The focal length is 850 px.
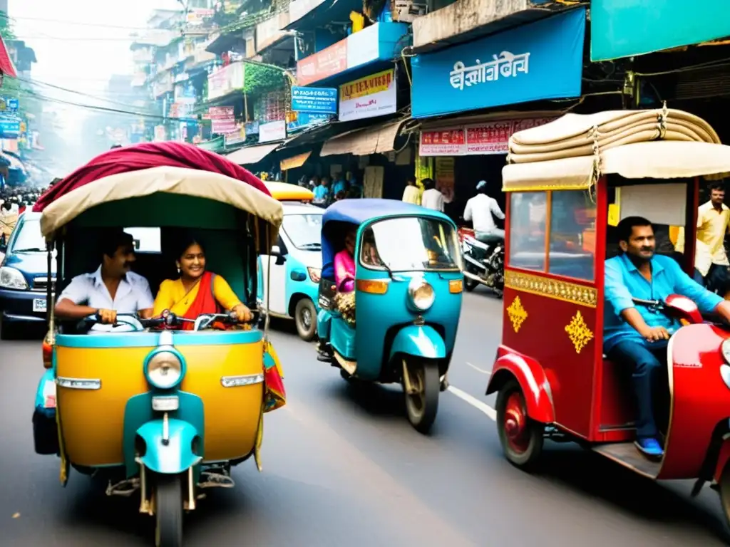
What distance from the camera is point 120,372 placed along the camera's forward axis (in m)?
4.10

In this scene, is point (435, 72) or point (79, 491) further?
point (435, 72)

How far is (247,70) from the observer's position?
39.6 m

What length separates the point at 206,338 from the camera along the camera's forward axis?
424 cm

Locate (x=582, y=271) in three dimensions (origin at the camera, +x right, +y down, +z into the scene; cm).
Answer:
(126, -1, 493)

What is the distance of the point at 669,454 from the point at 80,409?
114 inches

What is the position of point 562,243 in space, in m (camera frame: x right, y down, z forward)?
(1.19, -0.18, 5.15)

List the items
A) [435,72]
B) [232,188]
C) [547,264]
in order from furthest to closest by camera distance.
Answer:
[435,72], [547,264], [232,188]

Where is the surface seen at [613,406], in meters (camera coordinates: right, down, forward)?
(1.42, 0.76, 4.89)

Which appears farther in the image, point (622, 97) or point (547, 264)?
point (622, 97)

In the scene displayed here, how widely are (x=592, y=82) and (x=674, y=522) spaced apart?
10.7m

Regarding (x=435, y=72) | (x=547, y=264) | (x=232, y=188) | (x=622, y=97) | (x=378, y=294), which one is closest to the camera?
(x=232, y=188)

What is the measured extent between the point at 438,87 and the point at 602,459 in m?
14.6

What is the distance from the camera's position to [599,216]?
187 inches

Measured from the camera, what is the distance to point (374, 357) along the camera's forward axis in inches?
271

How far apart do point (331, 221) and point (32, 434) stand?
3235 mm

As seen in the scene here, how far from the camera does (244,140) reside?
44.9 metres

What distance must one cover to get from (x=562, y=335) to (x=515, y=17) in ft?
36.9

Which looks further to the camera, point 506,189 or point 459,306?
point 459,306

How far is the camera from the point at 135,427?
4102 mm

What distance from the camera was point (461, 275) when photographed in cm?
694

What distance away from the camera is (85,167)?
4.61m

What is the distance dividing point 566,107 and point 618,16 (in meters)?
3.07
